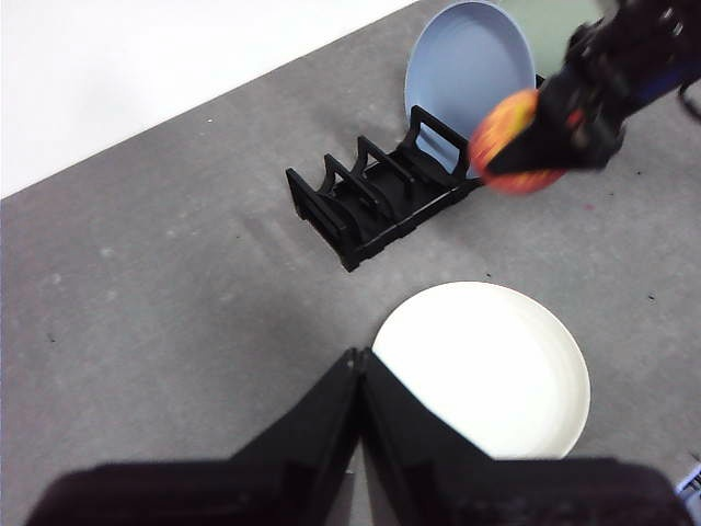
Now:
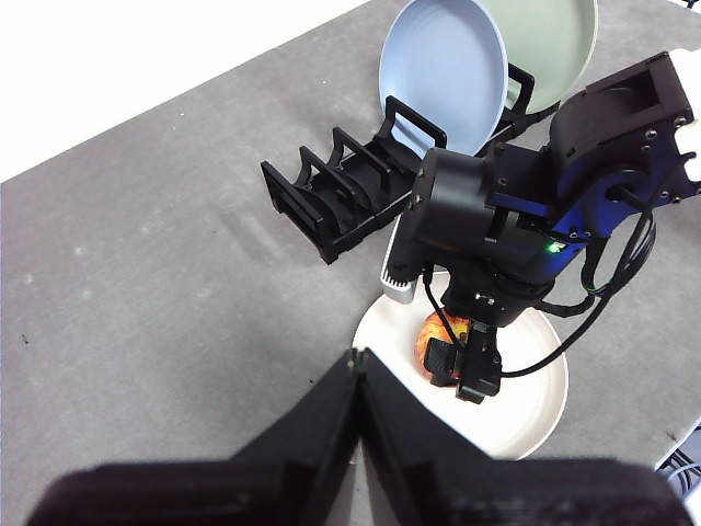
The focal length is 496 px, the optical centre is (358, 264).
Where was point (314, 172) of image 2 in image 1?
[338, 180]
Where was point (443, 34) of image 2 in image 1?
[469, 45]
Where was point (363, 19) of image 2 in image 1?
[389, 29]
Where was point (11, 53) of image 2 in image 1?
[46, 58]
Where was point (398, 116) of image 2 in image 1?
[422, 126]
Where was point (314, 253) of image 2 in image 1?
[336, 261]
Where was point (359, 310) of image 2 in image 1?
[378, 319]
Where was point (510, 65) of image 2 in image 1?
[538, 75]
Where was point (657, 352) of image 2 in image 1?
[683, 370]
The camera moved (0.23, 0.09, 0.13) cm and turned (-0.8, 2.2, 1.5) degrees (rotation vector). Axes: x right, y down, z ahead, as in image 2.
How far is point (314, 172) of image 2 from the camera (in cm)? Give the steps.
Same point in image 1: (338, 180)
Lens distortion: small
Corrected for the turn = (338, 180) rotated by (0.8, -2.2, -1.5) degrees = (317, 173)
Parallax in x = 317 − 314 = 3 px, too small to triangulate
Depth ≈ 65.0 cm
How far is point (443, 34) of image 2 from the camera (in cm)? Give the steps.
Same point in image 1: (469, 45)
Lens distortion: small
Corrected for the turn = (469, 45) rotated by (0.8, -2.2, -1.5) degrees = (444, 36)
Parallax in y = 36 − 34 = 2 px, too small to triangulate
Depth ≈ 59.1 cm
